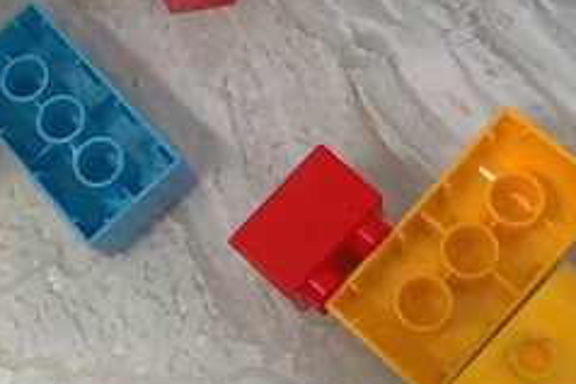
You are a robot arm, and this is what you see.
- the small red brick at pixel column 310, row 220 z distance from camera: 21.3 centimeters
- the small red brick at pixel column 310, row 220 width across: 3.1 centimeters
